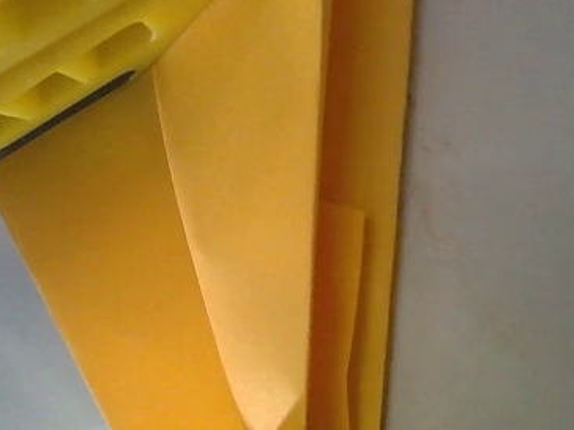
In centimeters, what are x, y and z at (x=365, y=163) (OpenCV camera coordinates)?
(0.9, -0.6, 7.3)

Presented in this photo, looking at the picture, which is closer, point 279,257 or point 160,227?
point 279,257

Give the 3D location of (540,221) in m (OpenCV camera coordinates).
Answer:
(0.025, 0.001, 0.061)

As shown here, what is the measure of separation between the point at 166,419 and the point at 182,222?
0.035 meters

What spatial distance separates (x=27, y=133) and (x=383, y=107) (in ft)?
0.181

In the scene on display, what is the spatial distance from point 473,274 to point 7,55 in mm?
55

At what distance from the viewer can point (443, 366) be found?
0.230 feet

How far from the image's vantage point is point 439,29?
0.066m

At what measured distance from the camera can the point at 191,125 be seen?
8.7cm

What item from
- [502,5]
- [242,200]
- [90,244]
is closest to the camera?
[502,5]

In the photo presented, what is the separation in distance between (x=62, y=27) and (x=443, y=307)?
52mm

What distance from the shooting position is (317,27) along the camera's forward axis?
0.232 feet

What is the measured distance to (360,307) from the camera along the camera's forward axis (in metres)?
0.076

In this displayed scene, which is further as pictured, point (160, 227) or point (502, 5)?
point (160, 227)

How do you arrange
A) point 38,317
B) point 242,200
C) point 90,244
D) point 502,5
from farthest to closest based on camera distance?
1. point 38,317
2. point 90,244
3. point 242,200
4. point 502,5

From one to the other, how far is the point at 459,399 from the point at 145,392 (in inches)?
2.28

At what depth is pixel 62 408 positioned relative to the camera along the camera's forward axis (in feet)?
0.461

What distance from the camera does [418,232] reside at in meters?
0.070

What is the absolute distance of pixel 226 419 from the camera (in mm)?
96

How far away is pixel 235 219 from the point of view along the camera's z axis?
84 millimetres

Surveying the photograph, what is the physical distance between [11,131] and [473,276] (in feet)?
0.218

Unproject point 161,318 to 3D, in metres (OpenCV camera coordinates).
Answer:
(-0.021, 0.017, 0.102)
